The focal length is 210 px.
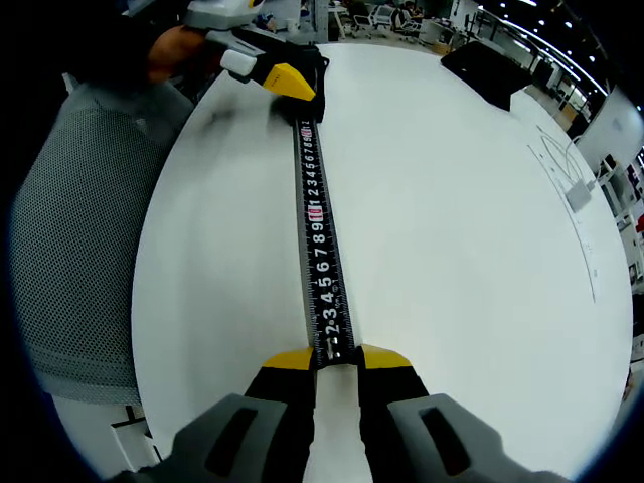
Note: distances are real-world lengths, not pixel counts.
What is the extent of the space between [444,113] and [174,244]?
36.7cm

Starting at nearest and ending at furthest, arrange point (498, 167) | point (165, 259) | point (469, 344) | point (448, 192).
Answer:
point (469, 344)
point (165, 259)
point (448, 192)
point (498, 167)

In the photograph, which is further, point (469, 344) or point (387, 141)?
point (387, 141)

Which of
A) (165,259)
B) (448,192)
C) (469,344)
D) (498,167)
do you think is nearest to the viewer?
(469,344)

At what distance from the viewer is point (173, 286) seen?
0.457ft

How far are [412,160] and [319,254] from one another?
13.5 centimetres

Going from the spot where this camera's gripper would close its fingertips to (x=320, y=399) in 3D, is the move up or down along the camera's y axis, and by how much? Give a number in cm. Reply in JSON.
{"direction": "down", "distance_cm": 3.6}

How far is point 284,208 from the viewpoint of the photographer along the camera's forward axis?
16.5cm

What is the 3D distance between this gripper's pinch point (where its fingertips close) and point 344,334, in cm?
1.5

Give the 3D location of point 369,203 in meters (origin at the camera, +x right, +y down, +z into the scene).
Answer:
(0.031, -0.035, 0.167)

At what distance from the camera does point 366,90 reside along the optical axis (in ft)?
0.813

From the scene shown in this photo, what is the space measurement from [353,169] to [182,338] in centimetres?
20.1

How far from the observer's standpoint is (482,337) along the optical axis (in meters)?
0.123

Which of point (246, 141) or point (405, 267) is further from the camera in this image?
point (246, 141)

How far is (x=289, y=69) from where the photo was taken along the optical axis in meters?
0.139

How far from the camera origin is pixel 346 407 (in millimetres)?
109

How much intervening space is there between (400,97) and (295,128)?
6.82 inches

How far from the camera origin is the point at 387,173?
0.590ft

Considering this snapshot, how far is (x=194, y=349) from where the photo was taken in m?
0.121

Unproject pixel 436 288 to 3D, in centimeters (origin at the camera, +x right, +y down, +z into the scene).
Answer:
(7.7, 3.0, 14.0)

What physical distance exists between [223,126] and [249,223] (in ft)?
0.543

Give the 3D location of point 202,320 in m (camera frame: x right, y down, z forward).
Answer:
(-0.094, 0.054, 0.130)

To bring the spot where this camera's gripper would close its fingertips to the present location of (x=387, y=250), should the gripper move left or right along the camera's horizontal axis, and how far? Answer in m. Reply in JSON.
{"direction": "right", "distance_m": 0.038}

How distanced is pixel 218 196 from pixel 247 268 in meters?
0.078

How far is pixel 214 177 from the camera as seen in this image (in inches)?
7.14

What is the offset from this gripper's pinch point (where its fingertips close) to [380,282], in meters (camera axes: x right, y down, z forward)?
(0.031, -0.038, 0.017)

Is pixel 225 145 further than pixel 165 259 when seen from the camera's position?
Yes
